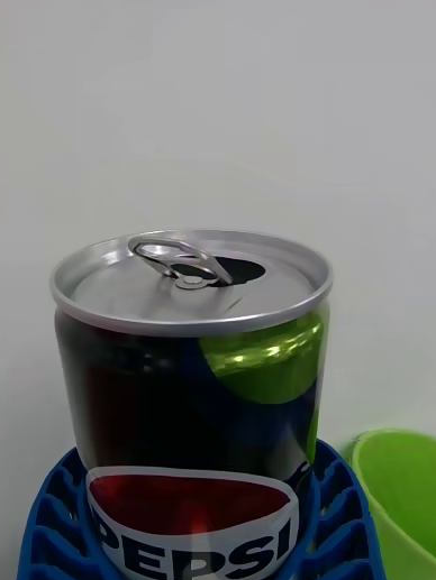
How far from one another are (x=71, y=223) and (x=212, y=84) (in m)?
0.09

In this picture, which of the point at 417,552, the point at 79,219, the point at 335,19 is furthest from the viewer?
the point at 417,552

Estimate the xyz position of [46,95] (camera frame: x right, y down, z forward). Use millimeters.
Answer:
(-63, -72, 161)

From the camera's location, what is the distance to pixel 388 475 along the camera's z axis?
1.258 feet

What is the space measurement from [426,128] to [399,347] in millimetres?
161

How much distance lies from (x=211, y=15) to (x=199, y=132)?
0.05m

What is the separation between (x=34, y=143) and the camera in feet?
0.54

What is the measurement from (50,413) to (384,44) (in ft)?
0.84

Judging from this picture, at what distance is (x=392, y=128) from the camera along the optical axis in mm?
260

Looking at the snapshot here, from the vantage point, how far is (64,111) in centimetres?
16.6

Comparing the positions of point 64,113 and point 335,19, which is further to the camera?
point 335,19

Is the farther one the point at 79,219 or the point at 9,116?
the point at 79,219

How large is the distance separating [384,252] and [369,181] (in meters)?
0.06

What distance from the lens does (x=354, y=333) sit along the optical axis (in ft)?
1.02

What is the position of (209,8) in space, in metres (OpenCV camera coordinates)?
(-0.004, -0.116, 0.182)

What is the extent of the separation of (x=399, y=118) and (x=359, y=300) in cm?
11.5

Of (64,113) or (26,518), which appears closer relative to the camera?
(64,113)

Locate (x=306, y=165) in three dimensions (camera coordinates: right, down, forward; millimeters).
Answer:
(47, -66, 236)

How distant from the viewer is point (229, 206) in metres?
0.22

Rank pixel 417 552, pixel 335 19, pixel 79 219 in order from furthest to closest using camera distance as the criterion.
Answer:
pixel 417 552
pixel 335 19
pixel 79 219

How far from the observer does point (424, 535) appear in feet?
1.28

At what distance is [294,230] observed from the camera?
0.25 meters

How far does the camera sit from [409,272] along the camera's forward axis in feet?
1.04
